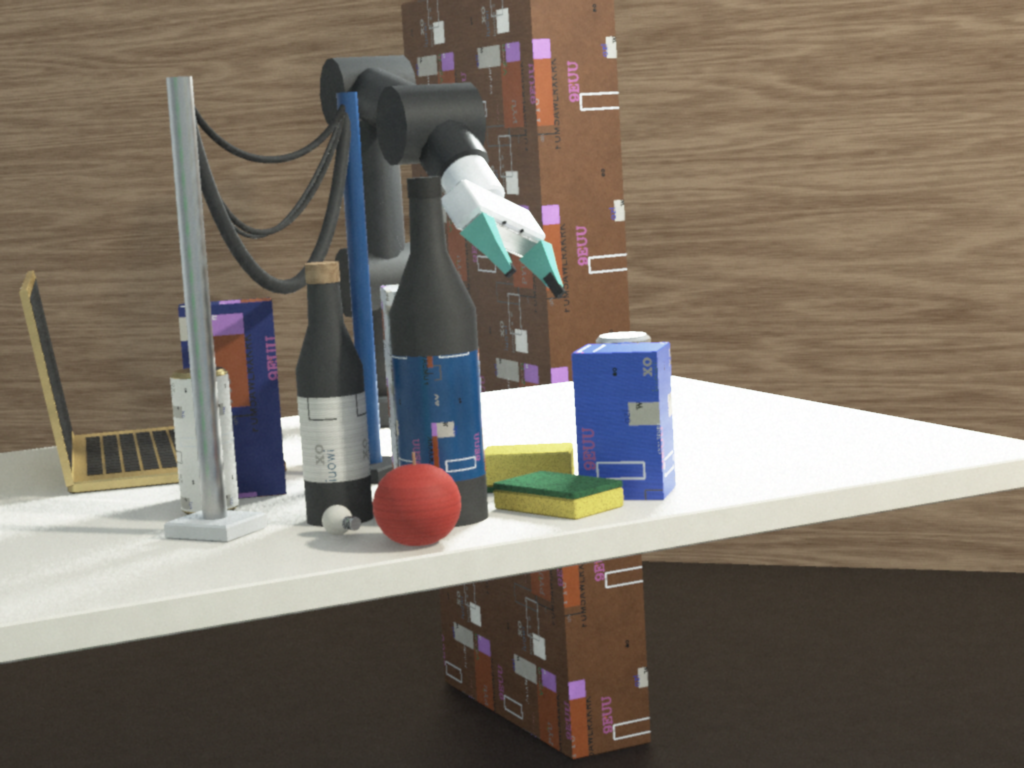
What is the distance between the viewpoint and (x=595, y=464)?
166.5cm

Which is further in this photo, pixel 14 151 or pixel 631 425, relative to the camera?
pixel 14 151

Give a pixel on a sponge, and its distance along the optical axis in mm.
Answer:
(527, 460), 1725 mm

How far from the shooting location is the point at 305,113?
5.472 m

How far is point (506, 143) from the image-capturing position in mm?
3624

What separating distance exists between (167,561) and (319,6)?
160.86 inches

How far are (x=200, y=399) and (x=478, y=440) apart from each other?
0.244m

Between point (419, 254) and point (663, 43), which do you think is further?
point (663, 43)

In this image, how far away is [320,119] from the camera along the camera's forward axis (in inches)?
214.86

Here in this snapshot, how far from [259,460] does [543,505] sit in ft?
1.044

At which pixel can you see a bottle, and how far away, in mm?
(437, 358), 1572 mm

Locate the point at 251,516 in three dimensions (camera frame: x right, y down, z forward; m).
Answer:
(-0.229, 0.116, 1.616)

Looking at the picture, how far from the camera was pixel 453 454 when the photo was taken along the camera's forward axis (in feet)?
5.201

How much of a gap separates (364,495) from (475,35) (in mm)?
2214

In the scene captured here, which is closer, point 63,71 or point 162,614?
point 162,614

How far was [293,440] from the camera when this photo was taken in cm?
211.1

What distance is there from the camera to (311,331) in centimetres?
161.8

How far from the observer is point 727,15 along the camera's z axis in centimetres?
498.2

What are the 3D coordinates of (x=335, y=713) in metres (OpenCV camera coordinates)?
(-0.389, 0.726, 4.057)
